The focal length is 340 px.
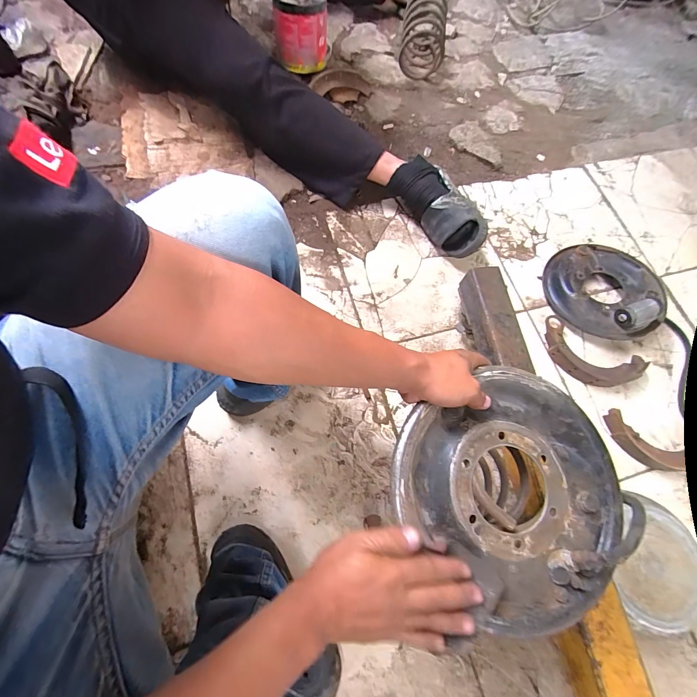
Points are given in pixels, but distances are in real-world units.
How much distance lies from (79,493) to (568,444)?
505 millimetres

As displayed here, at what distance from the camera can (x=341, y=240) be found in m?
0.853

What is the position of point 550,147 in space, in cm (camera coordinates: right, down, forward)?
(59.5, -59.2, 99.4)

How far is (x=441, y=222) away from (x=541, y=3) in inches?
41.81

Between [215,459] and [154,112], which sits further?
[154,112]

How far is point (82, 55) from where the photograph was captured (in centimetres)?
92.7

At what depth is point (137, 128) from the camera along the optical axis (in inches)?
34.83

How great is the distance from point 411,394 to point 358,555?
0.533 ft

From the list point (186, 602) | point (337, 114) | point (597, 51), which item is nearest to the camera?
point (186, 602)

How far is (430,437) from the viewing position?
38.7cm

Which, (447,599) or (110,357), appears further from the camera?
(447,599)

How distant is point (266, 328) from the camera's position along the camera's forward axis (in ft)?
0.865

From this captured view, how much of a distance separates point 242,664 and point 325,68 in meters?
1.299

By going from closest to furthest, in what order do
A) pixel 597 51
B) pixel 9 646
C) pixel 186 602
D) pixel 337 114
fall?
1. pixel 9 646
2. pixel 186 602
3. pixel 337 114
4. pixel 597 51

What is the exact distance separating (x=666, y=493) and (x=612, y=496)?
1.499 feet

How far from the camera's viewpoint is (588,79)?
1.113 meters

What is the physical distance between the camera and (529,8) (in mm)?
1206

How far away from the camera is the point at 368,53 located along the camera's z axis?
1.106 m

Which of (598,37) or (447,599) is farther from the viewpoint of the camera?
(598,37)

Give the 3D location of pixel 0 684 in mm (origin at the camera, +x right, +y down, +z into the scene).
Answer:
(-236, 228, 229)

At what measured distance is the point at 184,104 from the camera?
0.912 meters

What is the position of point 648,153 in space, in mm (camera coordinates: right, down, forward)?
(884, -576, 994)

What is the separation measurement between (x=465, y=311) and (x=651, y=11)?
1515 millimetres
